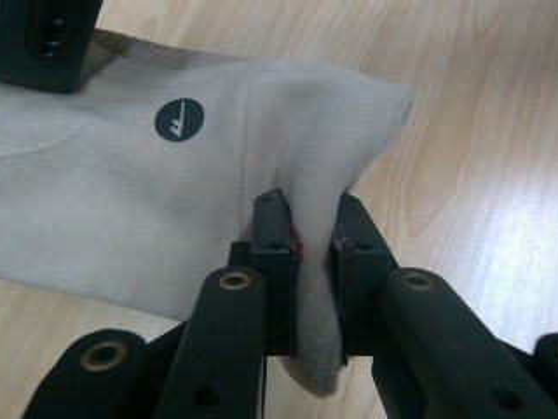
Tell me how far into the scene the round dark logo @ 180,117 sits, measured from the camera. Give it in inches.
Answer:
4.7 inches.
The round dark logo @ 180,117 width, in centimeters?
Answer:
1.5 centimeters.
